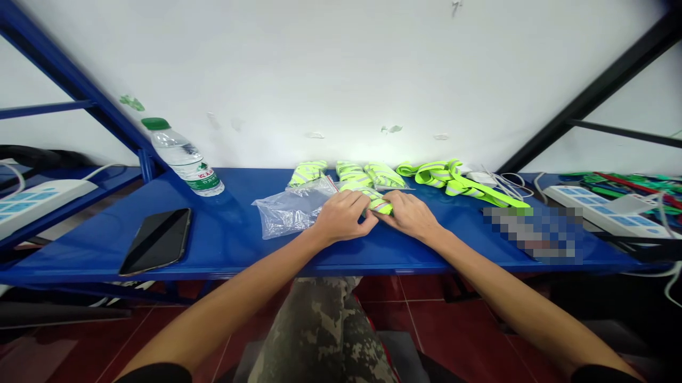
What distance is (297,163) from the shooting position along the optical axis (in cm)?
55.1

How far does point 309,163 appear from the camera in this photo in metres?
0.50

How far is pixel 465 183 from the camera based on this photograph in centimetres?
45.8

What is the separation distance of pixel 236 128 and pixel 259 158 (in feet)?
0.38

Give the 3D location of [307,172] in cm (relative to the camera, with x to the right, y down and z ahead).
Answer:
(-9.0, -7.1, 45.4)

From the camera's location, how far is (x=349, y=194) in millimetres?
290

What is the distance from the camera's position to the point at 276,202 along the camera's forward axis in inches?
13.78

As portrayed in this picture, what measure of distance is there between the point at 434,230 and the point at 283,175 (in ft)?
1.64

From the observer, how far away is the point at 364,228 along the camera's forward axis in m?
0.28

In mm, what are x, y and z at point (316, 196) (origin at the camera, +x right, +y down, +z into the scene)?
(-52, 12, 365)

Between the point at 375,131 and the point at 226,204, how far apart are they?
544 mm

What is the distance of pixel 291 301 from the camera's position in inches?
14.02

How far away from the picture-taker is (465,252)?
0.27 meters

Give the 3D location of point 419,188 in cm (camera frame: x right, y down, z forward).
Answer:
(24.7, -1.4, 52.6)

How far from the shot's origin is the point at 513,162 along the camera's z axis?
566 millimetres
